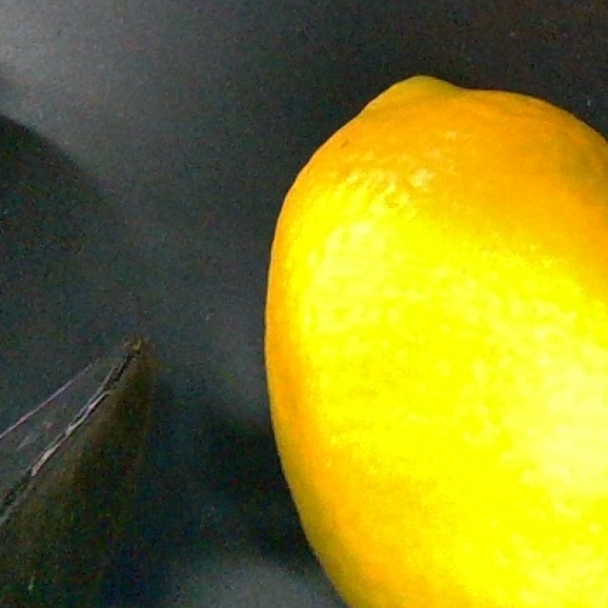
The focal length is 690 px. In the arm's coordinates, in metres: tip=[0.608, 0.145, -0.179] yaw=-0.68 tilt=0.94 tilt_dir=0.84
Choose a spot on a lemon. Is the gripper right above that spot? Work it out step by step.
Lemon: at (487, 350)
Where the gripper would land: (428, 363)
Offset right in the image ≈ 0.005 m
Offset up in the image ≈ -0.003 m
Image right, in the arm's axes = (cos(yaw), sin(yaw)) = (cos(-0.68), sin(-0.68)) = (0.778, -0.629)
Image up, in the arm's axes = (-sin(yaw), cos(yaw)) = (0.629, 0.778)
Move = offset right × image right + offset up × image up = 0.005 × (0.778, -0.629) + (-0.003) × (0.629, 0.778) = (0.002, -0.005) m
New position = tip + move = (0.608, 0.145) + (0.002, -0.005) = (0.610, 0.140) m
Distance to move = √(0.002² + (-0.005)²) = 0.005 m
Lined up (within 0.02 m)? 0.005 < 0.02, so yes
